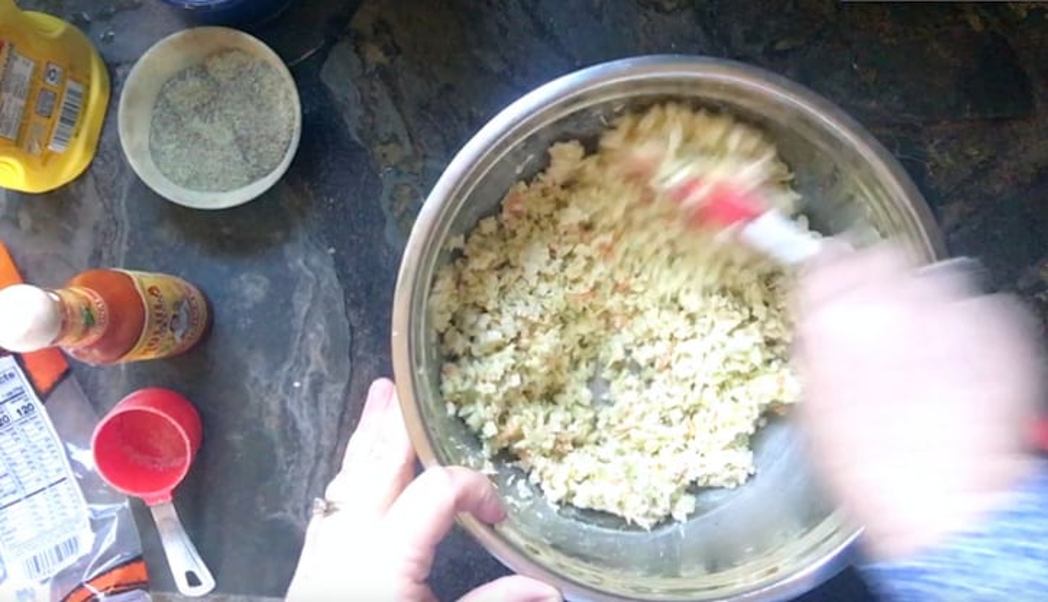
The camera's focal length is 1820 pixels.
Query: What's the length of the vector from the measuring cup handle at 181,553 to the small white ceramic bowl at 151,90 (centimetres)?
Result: Roughly 28.0 cm in a straight line.
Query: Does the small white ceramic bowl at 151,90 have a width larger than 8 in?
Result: no
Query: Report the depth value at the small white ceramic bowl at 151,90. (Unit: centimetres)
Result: Close to 109.8 cm.
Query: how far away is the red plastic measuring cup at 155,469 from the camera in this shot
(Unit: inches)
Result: 42.6 in.
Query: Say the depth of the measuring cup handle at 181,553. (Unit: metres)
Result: Looks like 1.095 m.
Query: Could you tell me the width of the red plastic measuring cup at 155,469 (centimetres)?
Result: It's about 5.4 cm across.
